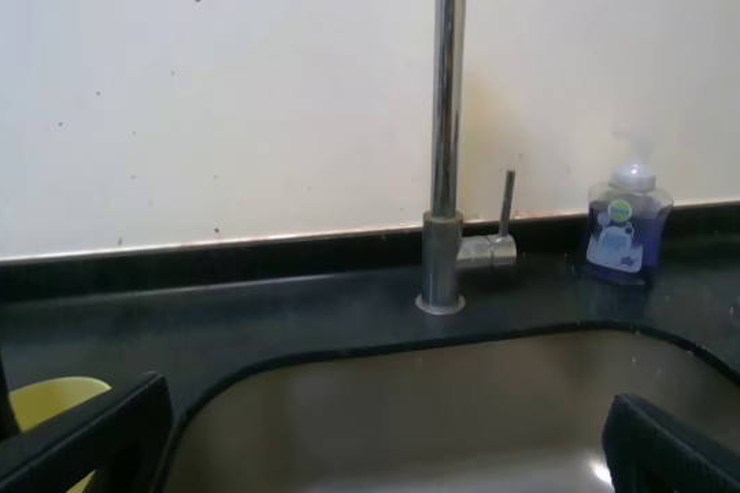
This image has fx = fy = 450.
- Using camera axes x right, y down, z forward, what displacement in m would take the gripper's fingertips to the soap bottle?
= (0.247, -0.080, 0.355)
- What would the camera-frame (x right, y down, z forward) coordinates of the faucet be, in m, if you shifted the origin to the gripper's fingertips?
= (0.060, -0.033, 0.309)
